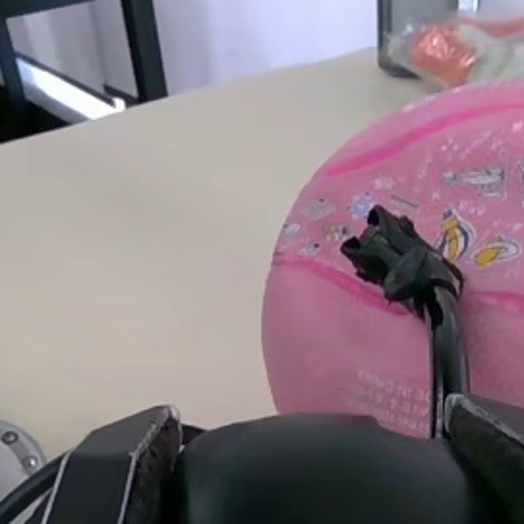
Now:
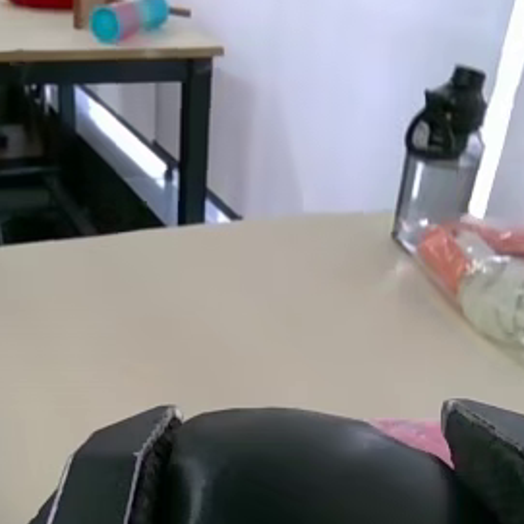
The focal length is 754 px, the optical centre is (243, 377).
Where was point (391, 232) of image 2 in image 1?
[378, 60]
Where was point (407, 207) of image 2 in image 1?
[389, 20]
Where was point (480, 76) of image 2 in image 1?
out of view
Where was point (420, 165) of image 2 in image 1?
out of view
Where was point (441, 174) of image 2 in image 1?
out of view
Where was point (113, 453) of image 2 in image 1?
on the gripper
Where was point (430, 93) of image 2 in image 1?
out of view
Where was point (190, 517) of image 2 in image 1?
on the gripper
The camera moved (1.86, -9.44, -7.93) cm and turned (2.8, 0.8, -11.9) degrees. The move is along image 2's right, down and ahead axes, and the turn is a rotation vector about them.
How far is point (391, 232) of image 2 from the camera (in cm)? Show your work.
In image 1: (378, 60)
Lens distortion: small
Corrected for the turn = (378, 60) rotated by (-2.8, -0.8, 11.9) degrees = (422, 136)
Disparity in y = 136 - 232 = -96 px
Pixels from centre = 136 - 377 = -241 px
Depth = (focal length * move down - pixels from centre * move ahead) / disparity = (754 * (-9.44) - (-241) * (-7.93)) / (-96) = (-7117.76 - 1911.13) / (-96) = -9028.89 / (-96) = 94.1 cm
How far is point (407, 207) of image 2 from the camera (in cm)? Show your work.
In image 1: (389, 20)
Lens distortion: small
Corrected for the turn = (389, 20) rotated by (-2.8, -0.8, 11.9) degrees = (440, 100)
Disparity in y = 100 - 207 = -107 px
Pixels from centre = 100 - 377 = -277 px
Depth = (focal length * move down - pixels from centre * move ahead) / disparity = (754 * (-9.44) - (-277) * (-7.93)) / (-107) = (-7117.76 - 2196.61) / (-107) = -9314.37 / (-107) = 87.1 cm
